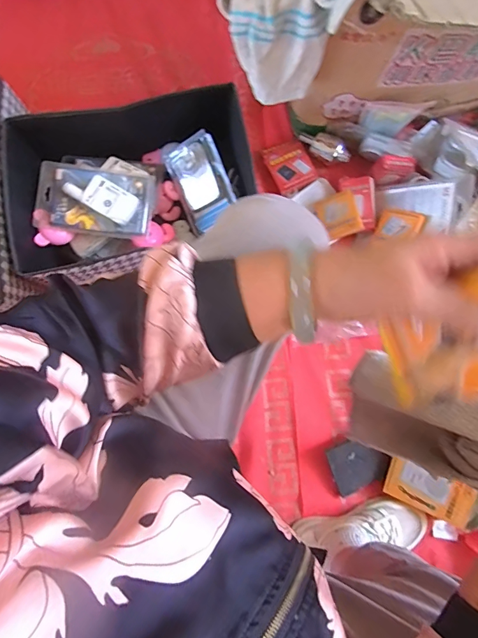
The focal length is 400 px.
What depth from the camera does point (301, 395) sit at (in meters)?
0.812

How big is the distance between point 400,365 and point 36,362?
0.225 m

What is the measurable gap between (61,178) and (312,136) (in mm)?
511

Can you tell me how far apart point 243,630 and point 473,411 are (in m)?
0.247

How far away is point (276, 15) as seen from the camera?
20.67 inches

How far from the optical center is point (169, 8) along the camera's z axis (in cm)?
88.5

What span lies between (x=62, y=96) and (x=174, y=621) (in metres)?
0.984

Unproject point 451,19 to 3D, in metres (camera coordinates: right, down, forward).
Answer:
(0.237, -0.337, 0.437)

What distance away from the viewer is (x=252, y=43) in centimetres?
56.0

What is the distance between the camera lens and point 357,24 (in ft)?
1.869

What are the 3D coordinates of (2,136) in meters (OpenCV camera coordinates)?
(-0.409, -0.317, 0.637)

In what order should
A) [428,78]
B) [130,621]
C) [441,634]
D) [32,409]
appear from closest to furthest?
[130,621] < [32,409] < [441,634] < [428,78]

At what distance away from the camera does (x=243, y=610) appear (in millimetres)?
237

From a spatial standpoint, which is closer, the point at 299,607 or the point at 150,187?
the point at 299,607

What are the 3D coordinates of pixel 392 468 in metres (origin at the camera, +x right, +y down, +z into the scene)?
(0.277, 0.269, 0.774)

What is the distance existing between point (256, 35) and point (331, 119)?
0.282 m

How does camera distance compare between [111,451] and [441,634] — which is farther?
[441,634]

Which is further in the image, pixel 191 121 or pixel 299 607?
pixel 191 121

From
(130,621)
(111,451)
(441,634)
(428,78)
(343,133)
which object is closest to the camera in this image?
(130,621)

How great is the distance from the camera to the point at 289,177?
811 mm

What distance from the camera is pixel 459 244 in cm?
24.1

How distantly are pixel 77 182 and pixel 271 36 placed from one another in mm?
407

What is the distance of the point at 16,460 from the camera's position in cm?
16.0
